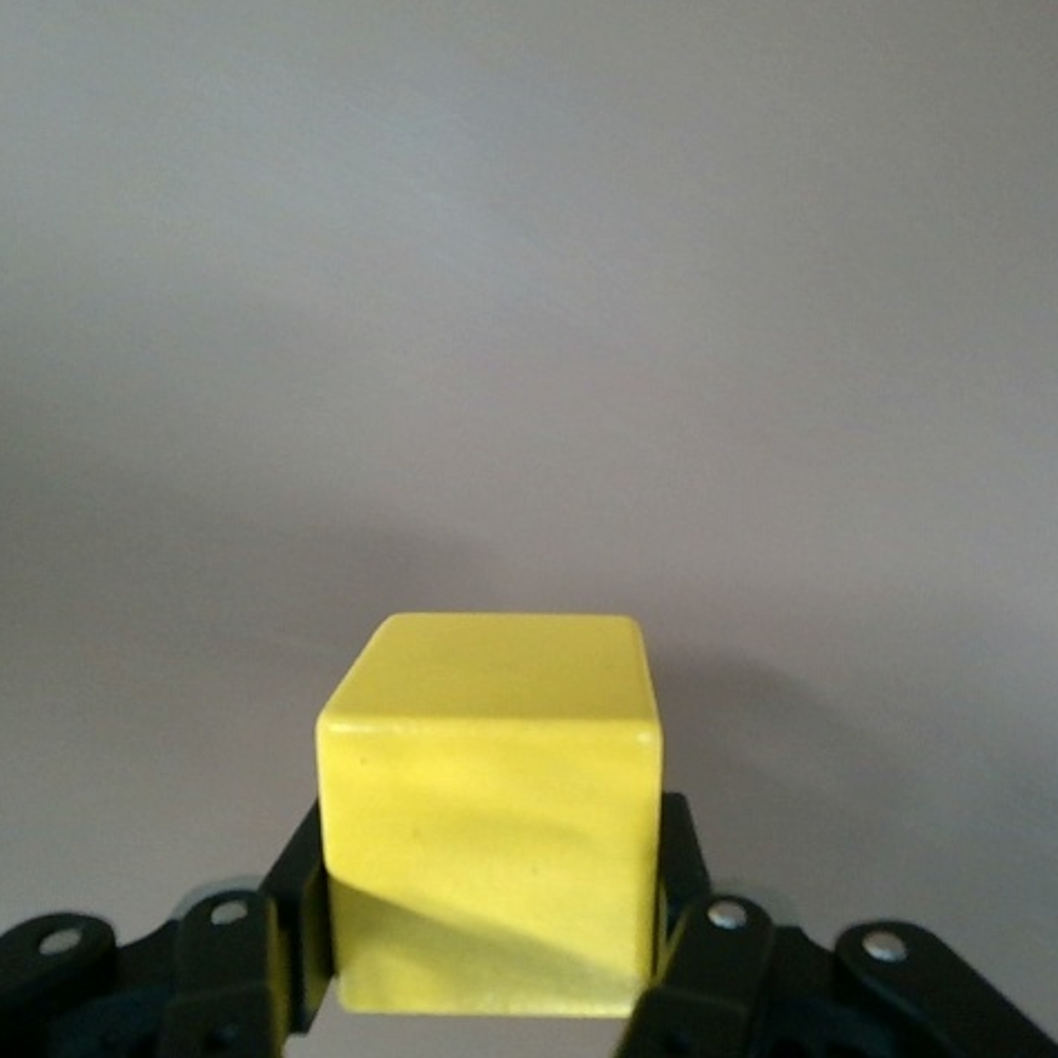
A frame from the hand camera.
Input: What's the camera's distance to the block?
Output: 12.0 cm
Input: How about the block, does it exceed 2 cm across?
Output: Yes
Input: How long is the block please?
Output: 6.6 cm
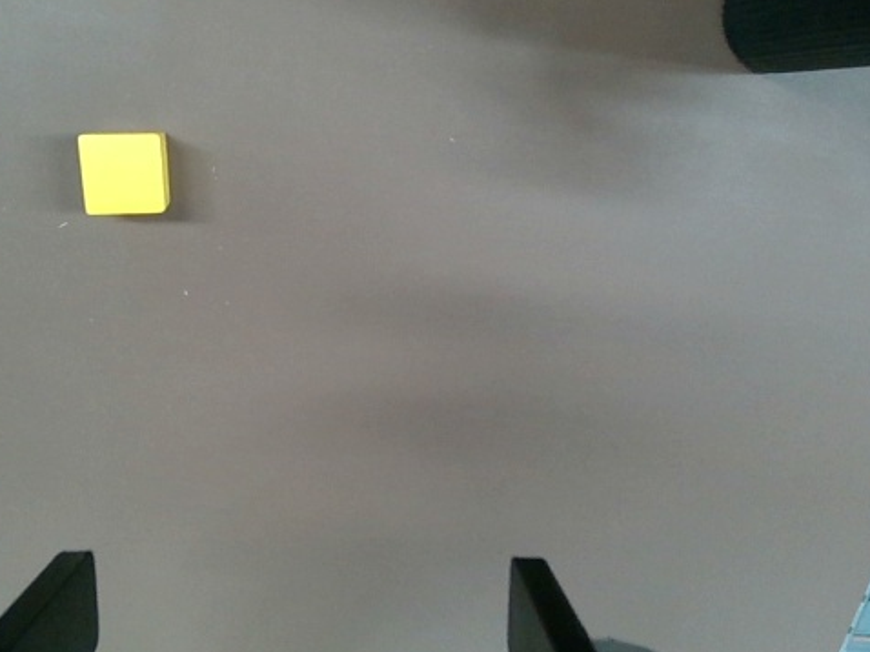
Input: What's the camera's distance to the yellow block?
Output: 43.7 cm
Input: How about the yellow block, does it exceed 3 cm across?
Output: Yes
